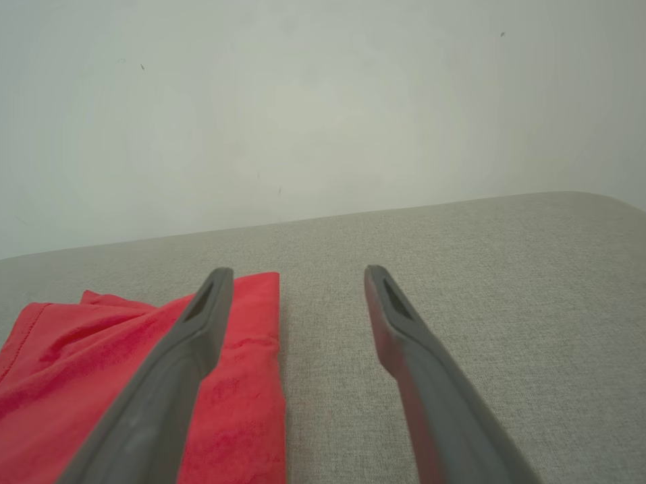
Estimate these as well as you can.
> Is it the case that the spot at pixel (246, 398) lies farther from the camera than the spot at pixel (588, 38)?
no
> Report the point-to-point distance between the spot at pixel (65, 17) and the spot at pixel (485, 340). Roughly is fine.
roughly 749 millimetres
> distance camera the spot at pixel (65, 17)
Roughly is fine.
roughly 531 millimetres
